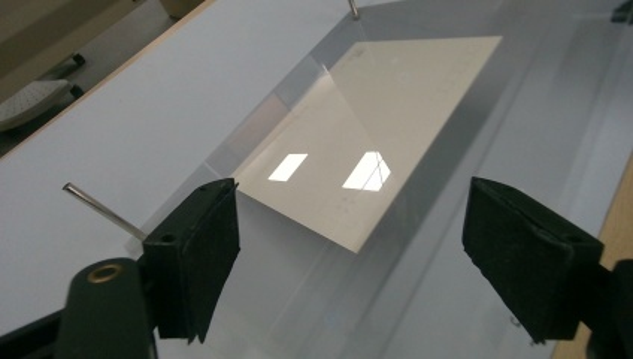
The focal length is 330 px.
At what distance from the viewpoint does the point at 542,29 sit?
285 mm

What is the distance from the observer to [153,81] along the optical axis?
377mm

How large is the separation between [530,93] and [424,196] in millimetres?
125

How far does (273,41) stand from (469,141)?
24.7 centimetres

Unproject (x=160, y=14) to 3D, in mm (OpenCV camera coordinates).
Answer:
(-896, -948, 1843)

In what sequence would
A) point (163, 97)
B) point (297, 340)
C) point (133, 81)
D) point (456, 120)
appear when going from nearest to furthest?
point (297, 340)
point (456, 120)
point (163, 97)
point (133, 81)

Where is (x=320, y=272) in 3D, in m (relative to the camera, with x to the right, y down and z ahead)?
(0.002, 0.058, 0.203)

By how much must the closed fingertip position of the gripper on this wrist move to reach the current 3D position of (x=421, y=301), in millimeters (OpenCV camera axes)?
(49, 61, 68)

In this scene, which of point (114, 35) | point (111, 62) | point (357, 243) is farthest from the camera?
point (114, 35)

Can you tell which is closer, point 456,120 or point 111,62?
point 456,120

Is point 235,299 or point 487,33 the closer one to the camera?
point 235,299

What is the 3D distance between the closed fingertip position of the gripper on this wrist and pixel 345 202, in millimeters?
109

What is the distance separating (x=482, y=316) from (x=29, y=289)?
31.8 cm

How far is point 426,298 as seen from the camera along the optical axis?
7.15 inches

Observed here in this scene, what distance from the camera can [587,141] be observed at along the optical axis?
0.217m

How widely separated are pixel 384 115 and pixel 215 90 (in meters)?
0.184

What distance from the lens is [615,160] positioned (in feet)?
0.671

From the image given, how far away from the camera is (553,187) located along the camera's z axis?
0.672 feet

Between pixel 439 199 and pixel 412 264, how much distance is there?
0.049 m

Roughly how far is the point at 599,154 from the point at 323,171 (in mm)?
183

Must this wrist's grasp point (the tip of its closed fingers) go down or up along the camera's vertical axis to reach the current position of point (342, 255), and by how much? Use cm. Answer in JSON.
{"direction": "down", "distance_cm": 4.0}

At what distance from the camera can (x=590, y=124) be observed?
0.223 meters

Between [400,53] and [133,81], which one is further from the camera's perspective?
[133,81]

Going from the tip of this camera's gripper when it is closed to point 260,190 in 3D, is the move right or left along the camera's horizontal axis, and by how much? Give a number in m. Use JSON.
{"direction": "left", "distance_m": 0.052}

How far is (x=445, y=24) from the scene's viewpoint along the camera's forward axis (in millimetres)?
318

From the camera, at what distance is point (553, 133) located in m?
0.225

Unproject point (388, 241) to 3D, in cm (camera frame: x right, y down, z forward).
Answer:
(4.5, 3.9, 20.4)
